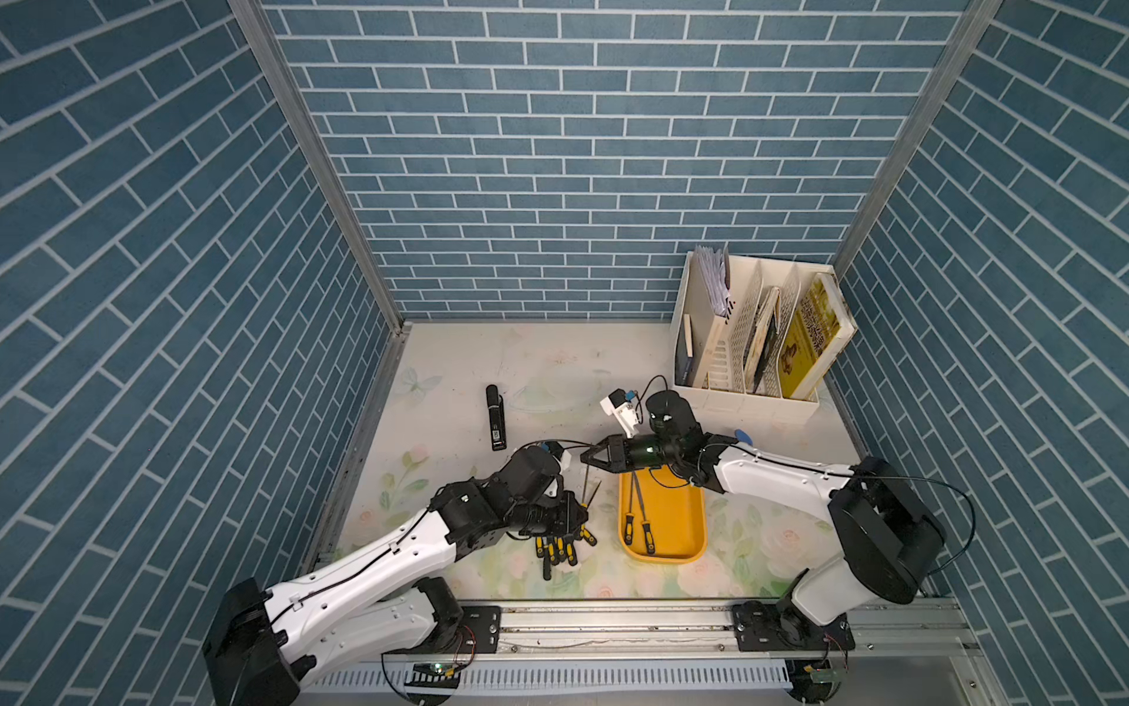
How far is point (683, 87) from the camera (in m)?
0.81
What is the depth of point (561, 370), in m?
1.12
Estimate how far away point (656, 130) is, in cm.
86.5
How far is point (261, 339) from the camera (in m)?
0.75
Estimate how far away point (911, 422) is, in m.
0.89
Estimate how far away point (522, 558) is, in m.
0.83
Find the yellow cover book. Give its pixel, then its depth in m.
(824, 329), 0.901 m
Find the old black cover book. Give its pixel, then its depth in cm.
(758, 360), 103.9 cm
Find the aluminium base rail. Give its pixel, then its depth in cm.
(874, 650), 73.4 cm
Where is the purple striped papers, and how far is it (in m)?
(714, 262), 0.936 m
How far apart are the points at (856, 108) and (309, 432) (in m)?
1.26
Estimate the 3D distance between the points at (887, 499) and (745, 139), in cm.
72.5
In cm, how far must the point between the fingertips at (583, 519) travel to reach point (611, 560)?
14.6
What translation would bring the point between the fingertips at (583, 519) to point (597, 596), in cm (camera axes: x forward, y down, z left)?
4.1, 15.6, -2.5
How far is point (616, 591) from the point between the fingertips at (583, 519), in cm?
17.2
